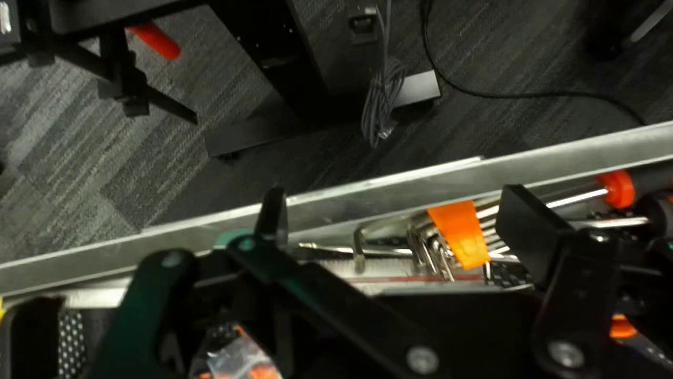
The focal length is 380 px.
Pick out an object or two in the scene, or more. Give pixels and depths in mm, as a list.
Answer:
- orange holder (460, 234): 214 mm

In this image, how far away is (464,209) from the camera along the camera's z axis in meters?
0.214

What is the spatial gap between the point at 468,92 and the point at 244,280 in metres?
1.056

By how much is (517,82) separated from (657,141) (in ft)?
3.058

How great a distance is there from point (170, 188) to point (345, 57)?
0.656m

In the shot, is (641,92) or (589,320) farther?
(641,92)

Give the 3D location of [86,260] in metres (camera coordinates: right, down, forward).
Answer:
(-0.146, 0.043, 0.221)

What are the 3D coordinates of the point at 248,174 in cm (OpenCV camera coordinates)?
(-27.0, -3.1, 113.1)

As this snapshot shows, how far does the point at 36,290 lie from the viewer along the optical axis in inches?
9.49

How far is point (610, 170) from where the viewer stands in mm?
193

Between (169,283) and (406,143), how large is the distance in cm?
100.5

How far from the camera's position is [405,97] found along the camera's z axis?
99.5 cm

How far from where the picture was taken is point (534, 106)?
101.9 cm

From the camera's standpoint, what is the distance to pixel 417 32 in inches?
42.71

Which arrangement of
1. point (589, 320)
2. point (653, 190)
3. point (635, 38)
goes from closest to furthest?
point (589, 320), point (653, 190), point (635, 38)

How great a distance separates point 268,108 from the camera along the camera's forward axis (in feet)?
3.729

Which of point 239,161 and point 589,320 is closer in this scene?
point 589,320

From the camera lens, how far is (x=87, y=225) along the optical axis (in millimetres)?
1201
